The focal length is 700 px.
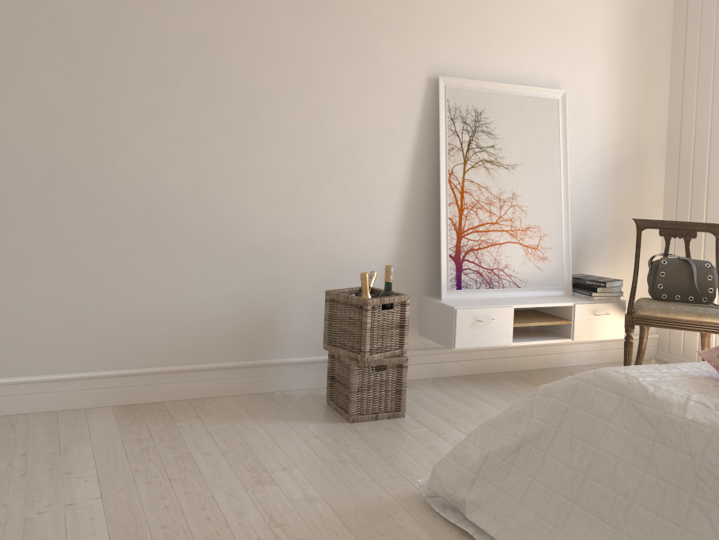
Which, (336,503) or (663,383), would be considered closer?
(663,383)

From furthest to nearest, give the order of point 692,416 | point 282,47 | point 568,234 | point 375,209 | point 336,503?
point 568,234 > point 375,209 > point 282,47 > point 336,503 > point 692,416

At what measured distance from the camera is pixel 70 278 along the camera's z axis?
300 centimetres

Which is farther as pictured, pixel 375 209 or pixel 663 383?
pixel 375 209

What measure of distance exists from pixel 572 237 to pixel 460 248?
0.86m

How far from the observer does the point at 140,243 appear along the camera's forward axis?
10.2 ft

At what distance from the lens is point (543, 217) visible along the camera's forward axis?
12.8 ft

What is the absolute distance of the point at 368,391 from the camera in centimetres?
312

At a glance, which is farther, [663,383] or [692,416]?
[663,383]

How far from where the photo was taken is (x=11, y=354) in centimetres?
295

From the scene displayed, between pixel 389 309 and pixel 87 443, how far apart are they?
4.39 feet

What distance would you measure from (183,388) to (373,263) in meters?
1.11

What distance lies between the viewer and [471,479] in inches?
89.2

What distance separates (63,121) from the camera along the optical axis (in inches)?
114

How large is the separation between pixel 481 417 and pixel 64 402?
72.0 inches

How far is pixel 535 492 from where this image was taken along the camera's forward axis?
2.14m

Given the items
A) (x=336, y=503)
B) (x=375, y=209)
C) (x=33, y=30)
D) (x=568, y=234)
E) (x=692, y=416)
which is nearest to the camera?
(x=692, y=416)

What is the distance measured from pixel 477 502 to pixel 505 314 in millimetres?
1487

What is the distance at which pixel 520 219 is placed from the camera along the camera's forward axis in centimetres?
383

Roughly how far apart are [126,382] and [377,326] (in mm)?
1143

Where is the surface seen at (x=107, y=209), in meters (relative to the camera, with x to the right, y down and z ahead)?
(-1.10, -0.26, 3.02)

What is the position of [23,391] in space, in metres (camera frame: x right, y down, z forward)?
(-1.41, 0.51, 2.98)

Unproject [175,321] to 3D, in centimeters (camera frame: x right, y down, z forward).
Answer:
(-84, 23, 322)
